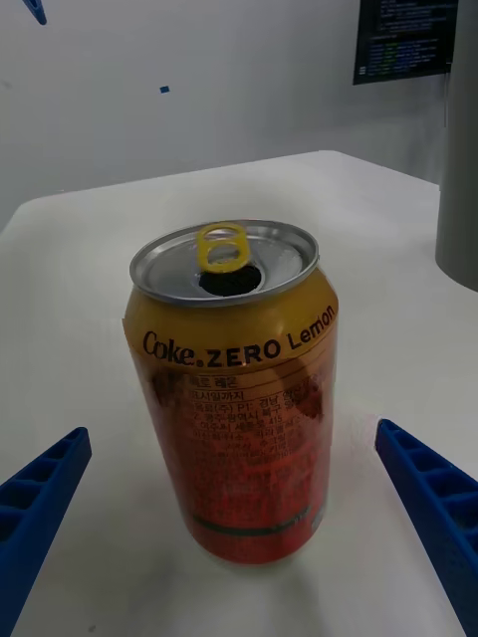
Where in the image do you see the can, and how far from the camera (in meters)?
235,388, 0.10 m

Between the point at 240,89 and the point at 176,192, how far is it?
Measured point to point, the point at 176,192 and the point at 240,89 are 0.95 m apart.

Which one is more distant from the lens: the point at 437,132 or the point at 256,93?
From the camera's viewpoint, the farther of the point at 437,132 and the point at 256,93 is the point at 437,132.

